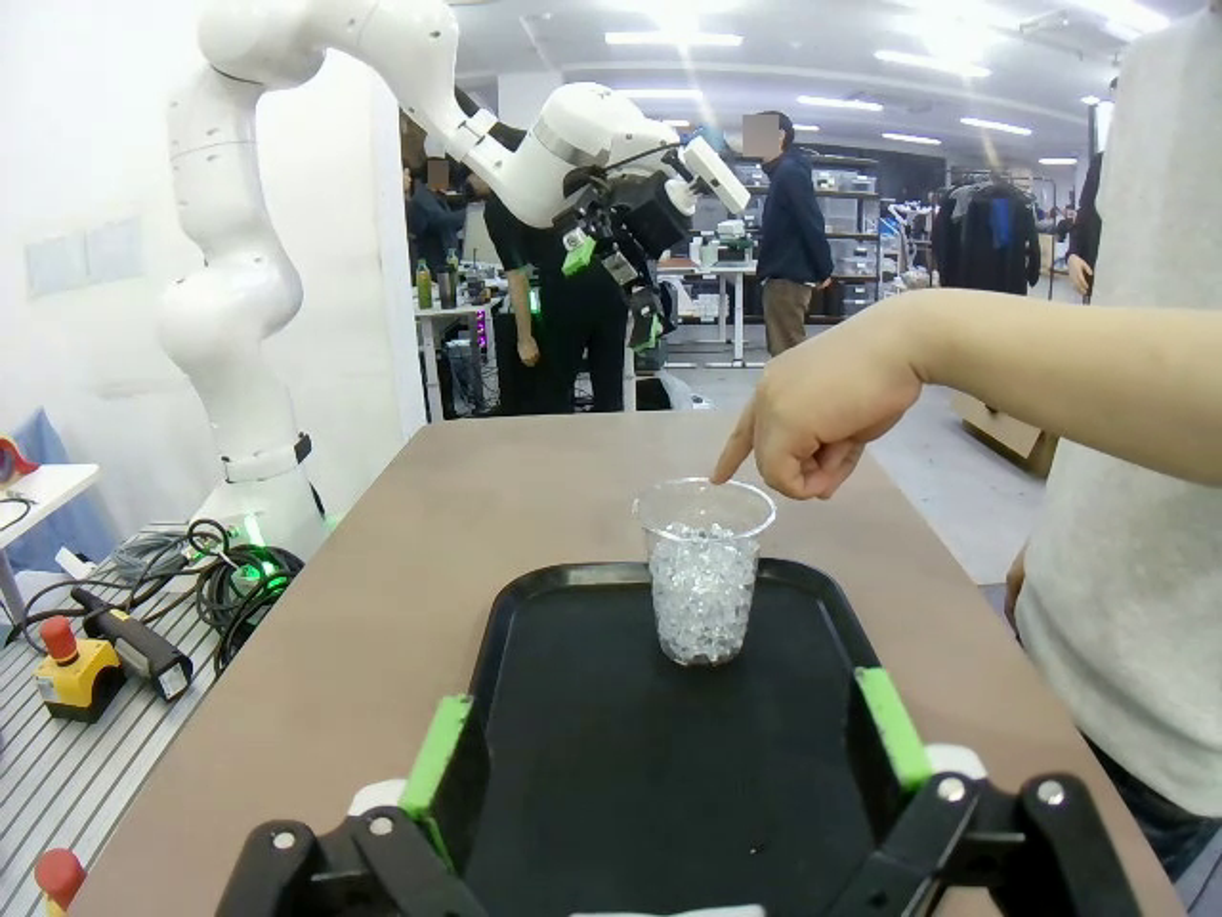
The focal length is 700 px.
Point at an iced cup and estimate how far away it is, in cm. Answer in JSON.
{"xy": [690, 597], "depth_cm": 40.2}
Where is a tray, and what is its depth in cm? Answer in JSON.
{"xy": [659, 788], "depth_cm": 33.9}
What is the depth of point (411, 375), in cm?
198.6
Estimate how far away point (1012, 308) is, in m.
0.274
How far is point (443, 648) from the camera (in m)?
0.471
